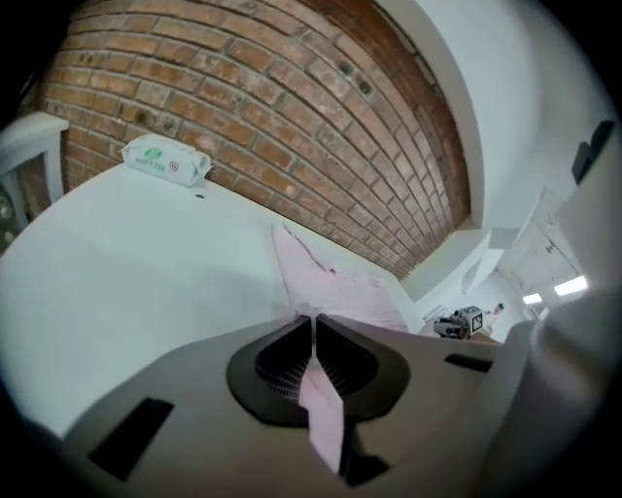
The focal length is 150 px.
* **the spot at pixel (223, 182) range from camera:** 0.34 m
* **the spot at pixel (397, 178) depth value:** 0.45 m
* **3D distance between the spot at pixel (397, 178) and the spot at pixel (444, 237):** 0.72 m
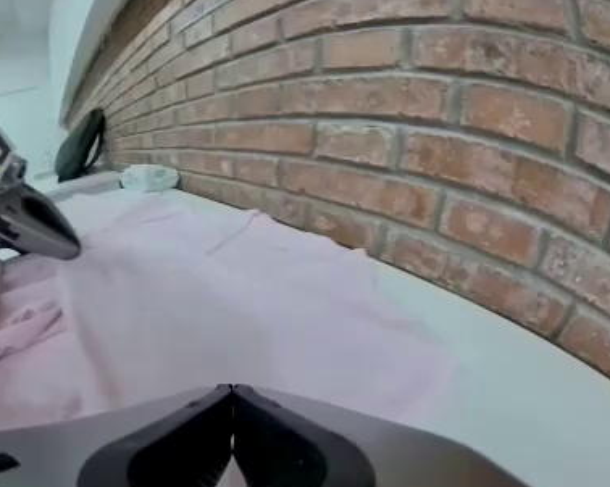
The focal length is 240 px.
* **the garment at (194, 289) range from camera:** 0.21 m
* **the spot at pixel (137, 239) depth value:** 0.29 m
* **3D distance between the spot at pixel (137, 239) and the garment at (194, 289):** 0.16 m
